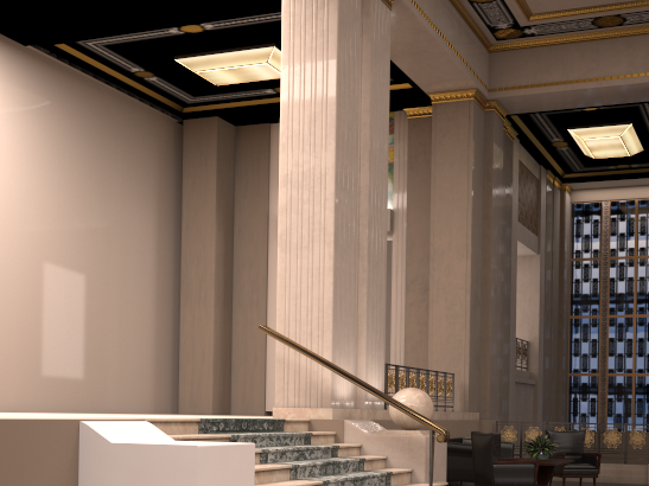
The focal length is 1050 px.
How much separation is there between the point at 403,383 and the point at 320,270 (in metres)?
3.27

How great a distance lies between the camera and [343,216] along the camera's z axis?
1214 cm

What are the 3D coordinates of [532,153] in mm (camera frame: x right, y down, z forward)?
(4189, -1775, 21573)

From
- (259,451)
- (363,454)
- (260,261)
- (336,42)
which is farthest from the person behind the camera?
(260,261)

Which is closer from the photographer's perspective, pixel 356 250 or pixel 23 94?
pixel 356 250

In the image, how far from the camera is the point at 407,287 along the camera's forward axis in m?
18.2

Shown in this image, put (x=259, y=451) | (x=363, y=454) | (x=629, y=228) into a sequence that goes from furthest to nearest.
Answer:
(x=629, y=228), (x=363, y=454), (x=259, y=451)

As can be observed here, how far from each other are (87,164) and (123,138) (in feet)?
4.00

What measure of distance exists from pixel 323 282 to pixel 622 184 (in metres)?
14.2

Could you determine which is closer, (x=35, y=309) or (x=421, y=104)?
(x=35, y=309)

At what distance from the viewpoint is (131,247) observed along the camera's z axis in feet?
59.8

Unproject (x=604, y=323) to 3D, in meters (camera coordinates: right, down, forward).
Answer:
(6.44, 1.83, 23.99)

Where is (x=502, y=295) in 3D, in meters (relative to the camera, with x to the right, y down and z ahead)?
(3.21, 0.95, 18.89)

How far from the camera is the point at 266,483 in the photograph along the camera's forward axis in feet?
27.8

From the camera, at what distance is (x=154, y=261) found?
1887 centimetres

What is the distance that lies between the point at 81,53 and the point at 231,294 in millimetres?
5126

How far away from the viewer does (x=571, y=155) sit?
22.3m

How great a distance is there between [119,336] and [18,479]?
448 inches

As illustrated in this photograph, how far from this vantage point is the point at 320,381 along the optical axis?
1164 centimetres

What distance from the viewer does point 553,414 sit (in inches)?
909

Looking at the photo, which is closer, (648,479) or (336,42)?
(336,42)

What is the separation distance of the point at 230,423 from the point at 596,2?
32.3 ft

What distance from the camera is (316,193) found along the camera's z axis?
39.4 ft
